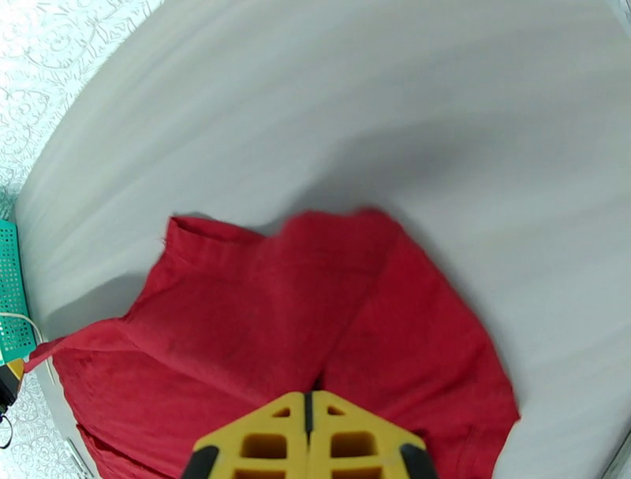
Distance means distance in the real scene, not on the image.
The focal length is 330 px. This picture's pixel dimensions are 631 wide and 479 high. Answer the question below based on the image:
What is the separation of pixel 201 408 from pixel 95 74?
402 millimetres

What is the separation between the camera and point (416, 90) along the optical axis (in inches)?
6.28

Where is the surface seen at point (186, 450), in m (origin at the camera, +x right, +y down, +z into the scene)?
(-0.126, 0.203, 0.257)

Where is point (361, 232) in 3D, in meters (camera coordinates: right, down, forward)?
(0.024, -0.006, 0.173)

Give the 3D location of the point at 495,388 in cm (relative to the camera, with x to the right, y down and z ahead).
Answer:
(9.6, 7.7, 14.4)

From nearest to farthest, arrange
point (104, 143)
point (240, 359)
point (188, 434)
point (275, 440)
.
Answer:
point (275, 440)
point (240, 359)
point (188, 434)
point (104, 143)

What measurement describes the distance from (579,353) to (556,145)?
0.114 metres

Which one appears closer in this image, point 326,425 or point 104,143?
point 326,425

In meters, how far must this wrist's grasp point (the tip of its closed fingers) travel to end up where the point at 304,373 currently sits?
0.099

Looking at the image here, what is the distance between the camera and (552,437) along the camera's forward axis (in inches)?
5.24

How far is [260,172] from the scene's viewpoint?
202 millimetres

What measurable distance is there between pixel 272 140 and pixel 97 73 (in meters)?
0.304

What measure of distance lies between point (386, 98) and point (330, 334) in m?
0.134

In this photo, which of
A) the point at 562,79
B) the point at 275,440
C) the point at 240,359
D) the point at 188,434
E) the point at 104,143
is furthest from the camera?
the point at 104,143

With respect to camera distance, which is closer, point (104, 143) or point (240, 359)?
point (240, 359)

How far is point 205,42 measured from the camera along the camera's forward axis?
218 millimetres

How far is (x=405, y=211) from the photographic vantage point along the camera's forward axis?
6.62 inches

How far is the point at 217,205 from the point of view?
0.218 m

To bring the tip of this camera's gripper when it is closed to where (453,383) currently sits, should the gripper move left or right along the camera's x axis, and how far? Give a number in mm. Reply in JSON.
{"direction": "right", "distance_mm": 72}

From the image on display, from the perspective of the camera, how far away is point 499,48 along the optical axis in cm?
13.6

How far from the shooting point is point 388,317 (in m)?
0.170

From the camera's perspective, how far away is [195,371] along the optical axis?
213 millimetres

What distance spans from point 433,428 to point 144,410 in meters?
0.287

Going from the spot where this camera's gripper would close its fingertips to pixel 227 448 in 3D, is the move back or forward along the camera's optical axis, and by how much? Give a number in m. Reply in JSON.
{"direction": "back", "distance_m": 0.031}

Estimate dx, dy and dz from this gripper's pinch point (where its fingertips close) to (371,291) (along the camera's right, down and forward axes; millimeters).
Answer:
(27, -24, 82)

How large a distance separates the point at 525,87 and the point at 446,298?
12.3 centimetres
